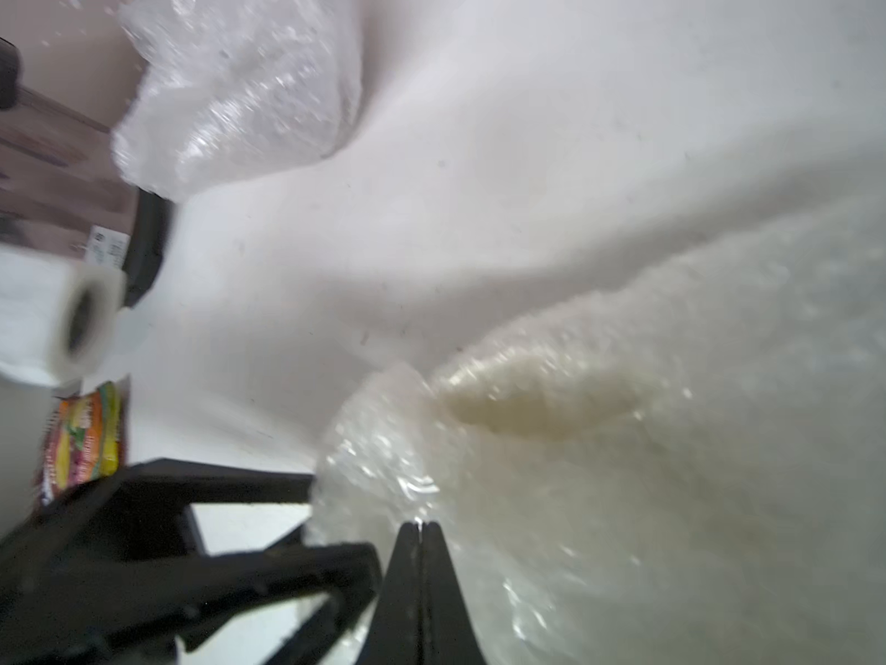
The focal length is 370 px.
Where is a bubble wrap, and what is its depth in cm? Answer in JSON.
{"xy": [247, 102], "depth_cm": 19.9}
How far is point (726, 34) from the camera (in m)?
0.147
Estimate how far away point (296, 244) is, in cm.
26.8
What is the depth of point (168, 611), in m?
0.083
